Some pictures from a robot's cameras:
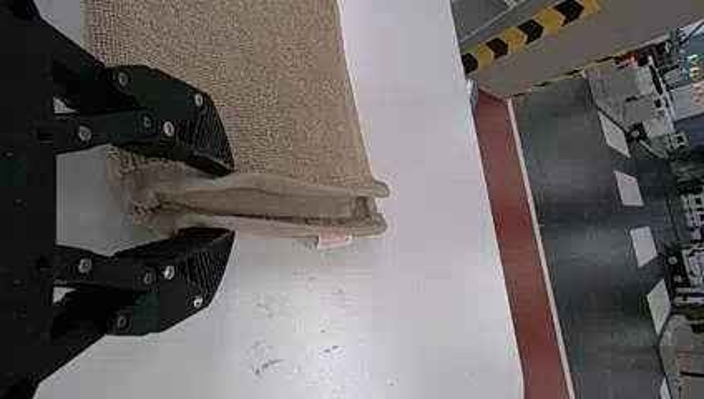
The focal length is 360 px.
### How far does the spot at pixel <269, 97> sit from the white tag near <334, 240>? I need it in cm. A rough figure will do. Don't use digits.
Eleven centimetres

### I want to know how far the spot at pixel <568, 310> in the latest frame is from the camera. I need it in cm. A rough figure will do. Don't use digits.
Two hundred ninety-two centimetres

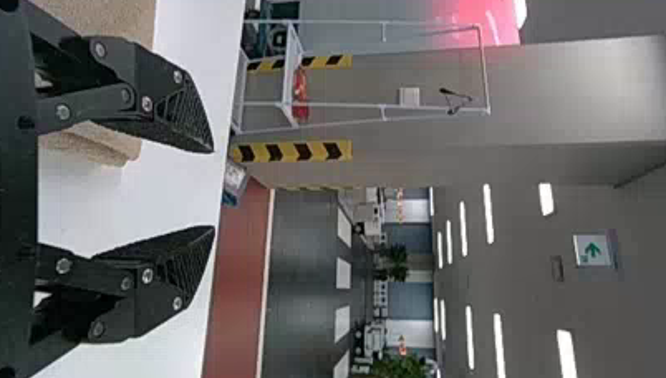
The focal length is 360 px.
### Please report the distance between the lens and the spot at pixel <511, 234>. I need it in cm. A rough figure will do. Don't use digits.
Five hundred eighteen centimetres

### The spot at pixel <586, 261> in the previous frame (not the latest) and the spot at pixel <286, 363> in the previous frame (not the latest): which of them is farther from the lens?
The spot at pixel <586, 261> in the previous frame (not the latest)

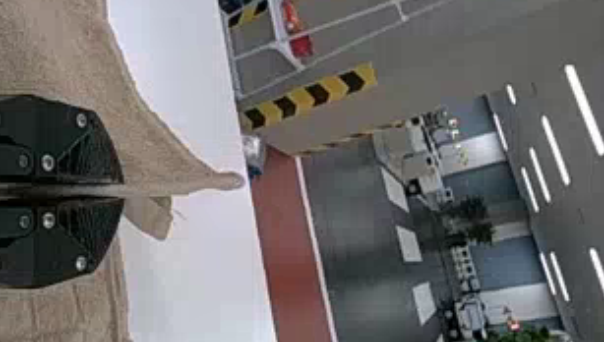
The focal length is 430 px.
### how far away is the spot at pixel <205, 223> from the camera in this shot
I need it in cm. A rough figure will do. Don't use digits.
Forty-two centimetres

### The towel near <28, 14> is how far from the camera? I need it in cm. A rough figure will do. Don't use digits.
Twenty-eight centimetres

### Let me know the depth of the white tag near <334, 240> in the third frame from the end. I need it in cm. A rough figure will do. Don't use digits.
Twenty-six centimetres

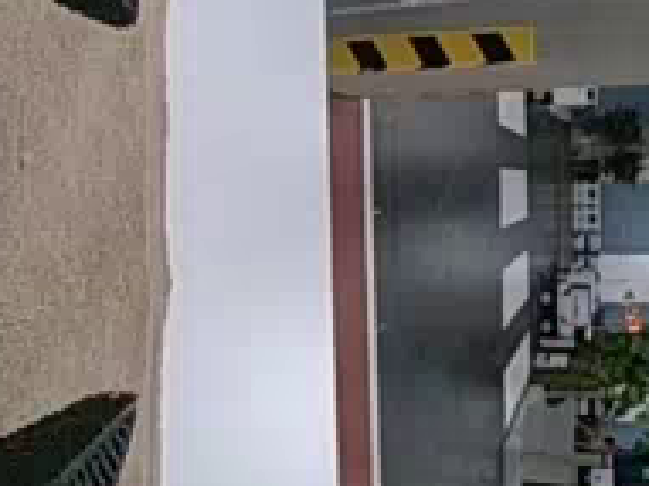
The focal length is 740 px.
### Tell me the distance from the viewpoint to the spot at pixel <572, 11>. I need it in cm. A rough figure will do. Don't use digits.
One hundred ninety-two centimetres

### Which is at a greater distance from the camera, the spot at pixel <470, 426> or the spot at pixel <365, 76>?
The spot at pixel <470, 426>

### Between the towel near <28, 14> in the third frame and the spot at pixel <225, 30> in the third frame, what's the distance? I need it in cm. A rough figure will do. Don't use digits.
Two hundred thirty-three centimetres

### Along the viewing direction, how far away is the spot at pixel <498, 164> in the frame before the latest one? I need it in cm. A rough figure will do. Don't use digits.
One thousand two hundred eighty-eight centimetres

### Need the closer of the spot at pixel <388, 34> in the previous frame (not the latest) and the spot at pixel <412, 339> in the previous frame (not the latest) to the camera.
The spot at pixel <388, 34> in the previous frame (not the latest)

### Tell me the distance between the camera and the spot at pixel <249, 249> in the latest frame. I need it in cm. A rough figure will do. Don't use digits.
Forty-five centimetres

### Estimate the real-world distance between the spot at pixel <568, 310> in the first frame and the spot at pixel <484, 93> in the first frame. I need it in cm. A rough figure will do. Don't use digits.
One hundred eighty-eight centimetres

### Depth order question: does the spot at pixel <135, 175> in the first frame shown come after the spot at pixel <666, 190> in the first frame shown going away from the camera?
No

